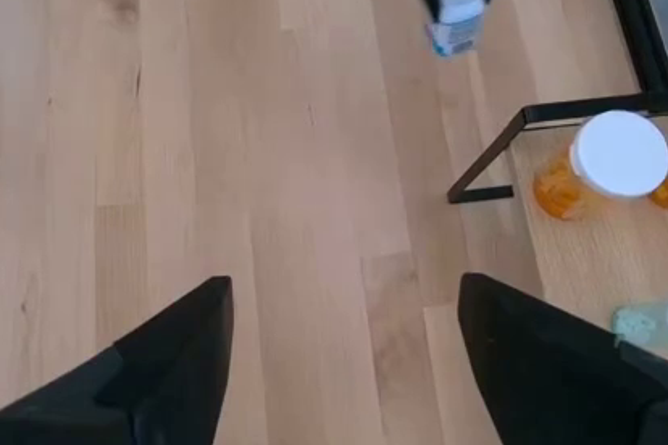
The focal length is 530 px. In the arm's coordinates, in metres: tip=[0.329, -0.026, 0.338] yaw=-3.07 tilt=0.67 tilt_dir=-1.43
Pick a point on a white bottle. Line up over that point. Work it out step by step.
White bottle: pixel (455, 31)
Spot straight below the gripper: (337, 360)
Error right in the picture ≈ 0.097 m
Error up in the picture ≈ 0.254 m
Picture right, in the arm's axes = (cos(yaw), sin(yaw)) = (cos(-3.07), sin(-3.07)) = (-0.997, -0.072)
Picture up, in the arm's axes = (-sin(yaw), cos(yaw)) = (0.072, -0.997)
Move = error right · picture right + error up · picture up = 0.097 · (-0.997, -0.072) + 0.254 · (0.072, -0.997) = (-0.078, -0.260) m
Goal = tip + move = (0.329, -0.026) + (-0.078, -0.260) = (0.251, -0.286) m
Distance to move = √((-0.078)² + (-0.260)²) = 0.271 m
Lined up already (within 0.02 m)? 0.271 ≥ 0.02, so no
